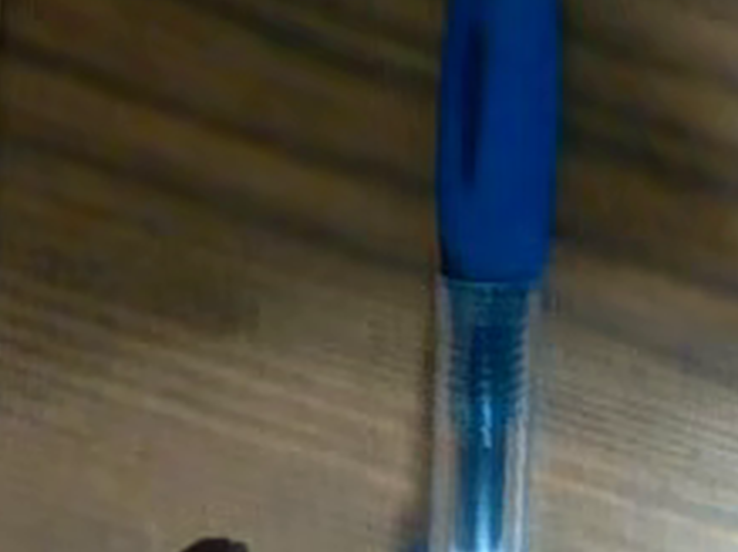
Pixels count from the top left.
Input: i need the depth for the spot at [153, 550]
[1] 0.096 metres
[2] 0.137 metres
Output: 2
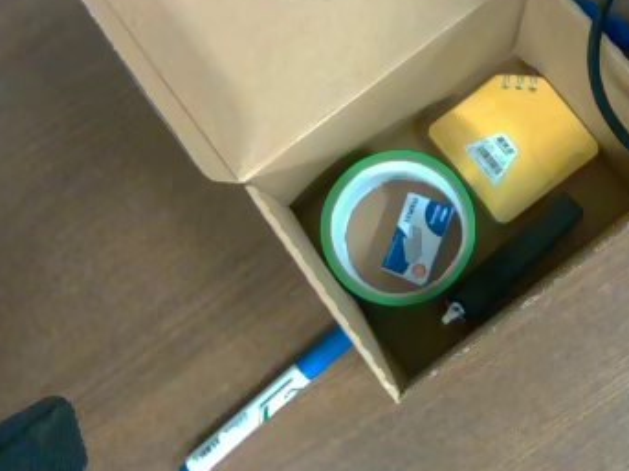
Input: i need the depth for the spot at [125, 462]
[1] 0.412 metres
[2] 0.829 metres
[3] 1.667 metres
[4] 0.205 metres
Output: 1
